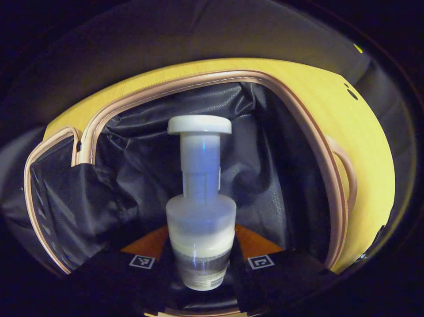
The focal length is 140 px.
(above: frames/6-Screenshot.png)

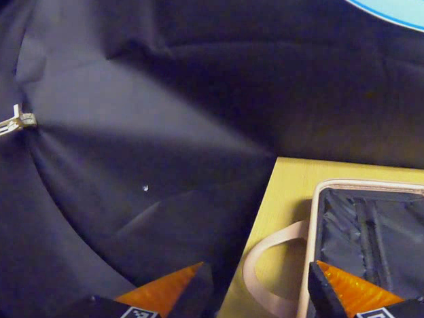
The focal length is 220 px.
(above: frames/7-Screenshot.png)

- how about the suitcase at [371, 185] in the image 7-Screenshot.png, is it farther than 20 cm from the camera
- Yes.
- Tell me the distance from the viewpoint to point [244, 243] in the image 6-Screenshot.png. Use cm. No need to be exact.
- 8 cm.
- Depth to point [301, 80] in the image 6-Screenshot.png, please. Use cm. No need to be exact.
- 22 cm.
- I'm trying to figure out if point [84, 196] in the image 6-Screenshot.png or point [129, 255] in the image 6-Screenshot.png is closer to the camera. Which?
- Point [129, 255] in the image 6-Screenshot.png.
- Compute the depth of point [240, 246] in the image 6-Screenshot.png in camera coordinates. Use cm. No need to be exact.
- 8 cm.
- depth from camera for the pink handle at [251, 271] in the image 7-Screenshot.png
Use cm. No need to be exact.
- 23 cm.
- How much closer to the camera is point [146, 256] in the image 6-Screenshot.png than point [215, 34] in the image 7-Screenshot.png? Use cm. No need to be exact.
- 23 cm.
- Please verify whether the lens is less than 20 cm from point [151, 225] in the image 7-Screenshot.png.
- No.
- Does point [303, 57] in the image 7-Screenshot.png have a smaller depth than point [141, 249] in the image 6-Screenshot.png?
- No.
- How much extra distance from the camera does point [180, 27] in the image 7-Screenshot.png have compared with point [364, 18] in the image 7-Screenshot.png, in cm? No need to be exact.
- 11 cm.
